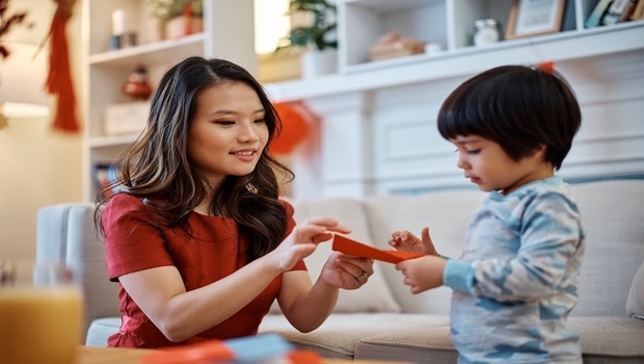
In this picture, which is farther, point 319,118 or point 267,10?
point 267,10

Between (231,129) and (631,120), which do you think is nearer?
(231,129)

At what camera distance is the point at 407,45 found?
2.84 m

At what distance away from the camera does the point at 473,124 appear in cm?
107

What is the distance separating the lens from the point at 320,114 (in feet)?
10.2

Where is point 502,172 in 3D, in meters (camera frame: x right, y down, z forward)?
(0.27, -0.01, 1.08)

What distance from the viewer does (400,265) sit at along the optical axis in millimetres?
1066

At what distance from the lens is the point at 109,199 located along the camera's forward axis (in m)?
1.52

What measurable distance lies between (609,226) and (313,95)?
147cm

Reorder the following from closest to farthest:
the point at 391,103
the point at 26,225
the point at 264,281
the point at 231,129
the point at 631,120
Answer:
1. the point at 264,281
2. the point at 231,129
3. the point at 631,120
4. the point at 391,103
5. the point at 26,225

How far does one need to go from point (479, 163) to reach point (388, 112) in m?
1.92

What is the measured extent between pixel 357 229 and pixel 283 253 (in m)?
1.11

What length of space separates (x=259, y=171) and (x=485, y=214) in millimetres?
685

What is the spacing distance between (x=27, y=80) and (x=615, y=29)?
1.97m

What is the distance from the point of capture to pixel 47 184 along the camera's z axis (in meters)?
3.82

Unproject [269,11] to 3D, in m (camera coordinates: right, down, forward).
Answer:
(-0.27, -0.88, 3.72)

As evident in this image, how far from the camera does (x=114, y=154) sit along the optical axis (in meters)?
3.74

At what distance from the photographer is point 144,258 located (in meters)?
1.34

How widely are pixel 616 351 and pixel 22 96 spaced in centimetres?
201

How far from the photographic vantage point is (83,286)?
2.01m

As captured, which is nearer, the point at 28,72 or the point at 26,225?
the point at 28,72

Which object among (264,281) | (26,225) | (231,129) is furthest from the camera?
(26,225)

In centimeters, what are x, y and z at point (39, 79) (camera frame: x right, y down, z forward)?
(-99, -36, 252)
